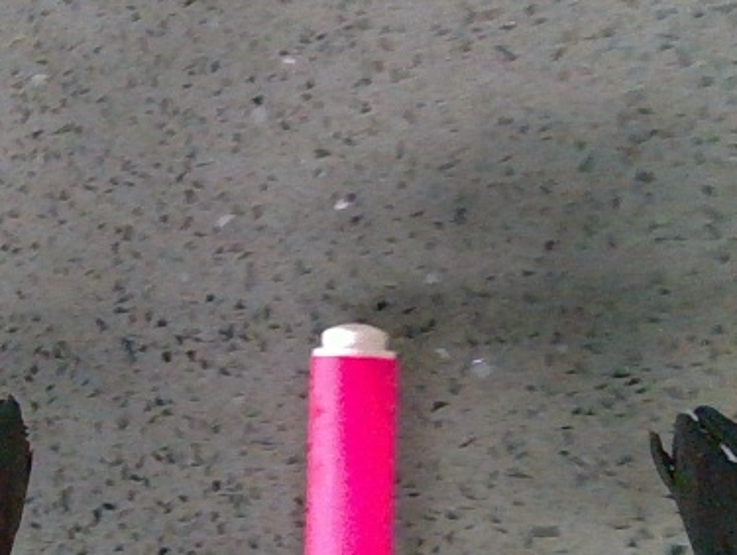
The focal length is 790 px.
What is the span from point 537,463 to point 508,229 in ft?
0.142

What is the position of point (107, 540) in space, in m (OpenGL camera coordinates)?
(-0.052, -0.052, -0.152)

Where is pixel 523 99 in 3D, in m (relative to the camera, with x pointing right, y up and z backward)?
(0.030, 0.035, -0.156)

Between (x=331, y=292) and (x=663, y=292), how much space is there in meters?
0.060

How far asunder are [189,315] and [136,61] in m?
0.058

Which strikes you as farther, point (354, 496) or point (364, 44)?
point (364, 44)

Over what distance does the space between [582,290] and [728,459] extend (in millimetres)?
60

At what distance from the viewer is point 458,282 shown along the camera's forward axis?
152 millimetres

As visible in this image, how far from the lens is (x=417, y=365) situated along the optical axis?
0.151 m

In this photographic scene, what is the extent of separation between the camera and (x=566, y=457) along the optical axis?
0.477 ft

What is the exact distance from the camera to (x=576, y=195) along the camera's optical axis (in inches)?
5.99

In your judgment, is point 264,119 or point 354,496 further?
point 264,119

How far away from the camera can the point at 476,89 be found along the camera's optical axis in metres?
0.158

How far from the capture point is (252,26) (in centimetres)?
16.5

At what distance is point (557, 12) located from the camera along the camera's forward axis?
158mm

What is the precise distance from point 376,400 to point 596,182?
0.058 meters

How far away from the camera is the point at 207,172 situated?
161 millimetres

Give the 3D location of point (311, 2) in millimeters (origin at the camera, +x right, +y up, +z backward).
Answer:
(-12, 58, -164)

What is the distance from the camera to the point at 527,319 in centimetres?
15.0
